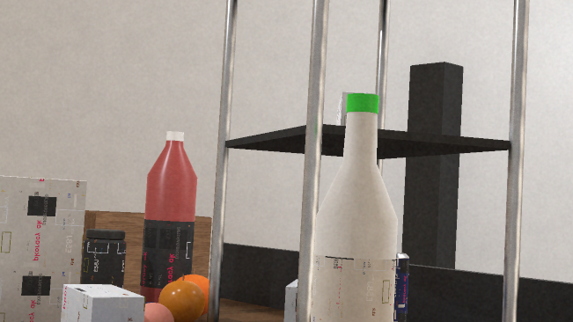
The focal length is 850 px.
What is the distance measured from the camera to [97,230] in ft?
4.567

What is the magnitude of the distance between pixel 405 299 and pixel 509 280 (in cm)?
12.4

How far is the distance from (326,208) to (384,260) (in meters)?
0.071

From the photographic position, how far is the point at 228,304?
63.33 inches

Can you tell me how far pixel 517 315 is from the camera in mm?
1010

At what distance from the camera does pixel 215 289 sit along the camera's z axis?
1.282m

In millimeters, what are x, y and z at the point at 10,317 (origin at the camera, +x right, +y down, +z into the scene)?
(-391, 221, 1202)

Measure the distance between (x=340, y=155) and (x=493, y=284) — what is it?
29.9 cm

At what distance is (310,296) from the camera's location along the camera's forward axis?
0.924 m

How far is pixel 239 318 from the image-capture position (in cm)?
143.6

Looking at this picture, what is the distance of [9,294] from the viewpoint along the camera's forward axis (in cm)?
120.2

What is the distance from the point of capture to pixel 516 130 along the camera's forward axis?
3.341 feet

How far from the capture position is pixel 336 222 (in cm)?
76.8

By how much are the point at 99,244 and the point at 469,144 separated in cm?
66.2

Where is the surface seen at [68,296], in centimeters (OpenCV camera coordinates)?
(-27.5, 17.0, 107.1)

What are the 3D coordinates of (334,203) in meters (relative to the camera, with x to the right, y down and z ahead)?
(0.044, 0.039, 0.776)

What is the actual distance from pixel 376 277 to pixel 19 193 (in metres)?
0.645
